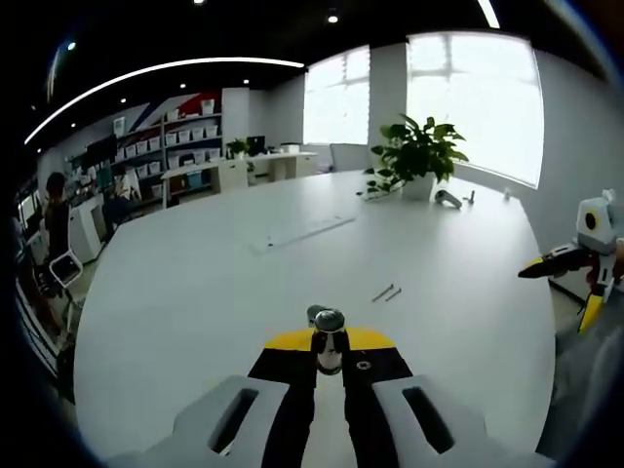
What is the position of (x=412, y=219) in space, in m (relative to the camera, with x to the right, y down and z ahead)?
(0.265, -0.053, 0.583)

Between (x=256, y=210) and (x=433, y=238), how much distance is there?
528mm

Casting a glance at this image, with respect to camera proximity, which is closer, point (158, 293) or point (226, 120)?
point (158, 293)

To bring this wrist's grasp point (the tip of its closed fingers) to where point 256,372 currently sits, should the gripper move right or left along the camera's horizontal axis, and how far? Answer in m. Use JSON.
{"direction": "left", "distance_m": 0.030}

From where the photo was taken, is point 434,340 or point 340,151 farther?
point 340,151

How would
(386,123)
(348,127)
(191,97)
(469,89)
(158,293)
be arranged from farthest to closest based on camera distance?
(191,97)
(348,127)
(386,123)
(469,89)
(158,293)

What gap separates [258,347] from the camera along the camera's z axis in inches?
8.35

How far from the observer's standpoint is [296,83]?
370.7cm

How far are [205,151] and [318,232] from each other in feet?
16.608

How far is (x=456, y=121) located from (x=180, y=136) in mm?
5298

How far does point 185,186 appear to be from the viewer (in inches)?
155.71

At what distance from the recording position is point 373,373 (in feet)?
0.207

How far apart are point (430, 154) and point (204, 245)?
84.1cm

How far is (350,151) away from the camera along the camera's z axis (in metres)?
1.602

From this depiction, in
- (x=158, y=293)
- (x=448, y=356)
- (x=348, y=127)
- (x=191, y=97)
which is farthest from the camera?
(x=191, y=97)

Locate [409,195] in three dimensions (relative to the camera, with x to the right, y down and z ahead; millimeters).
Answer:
(359, -180, 821)

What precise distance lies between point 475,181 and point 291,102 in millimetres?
4209

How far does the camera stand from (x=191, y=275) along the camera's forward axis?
0.324 m

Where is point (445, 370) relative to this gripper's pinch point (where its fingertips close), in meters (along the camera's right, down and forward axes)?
(0.136, 0.097, 0.057)

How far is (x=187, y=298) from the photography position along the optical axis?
0.269 metres

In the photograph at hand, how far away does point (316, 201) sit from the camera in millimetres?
716

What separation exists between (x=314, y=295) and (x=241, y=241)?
0.800 ft

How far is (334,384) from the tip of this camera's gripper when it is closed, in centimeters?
11.2

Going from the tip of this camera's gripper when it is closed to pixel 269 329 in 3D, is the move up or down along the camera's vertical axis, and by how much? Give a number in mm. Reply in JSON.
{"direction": "down", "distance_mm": 59}

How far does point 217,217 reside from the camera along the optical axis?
1.892 feet

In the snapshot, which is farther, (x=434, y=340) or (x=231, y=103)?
(x=231, y=103)

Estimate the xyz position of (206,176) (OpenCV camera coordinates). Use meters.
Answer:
(-2.855, -1.449, 4.185)
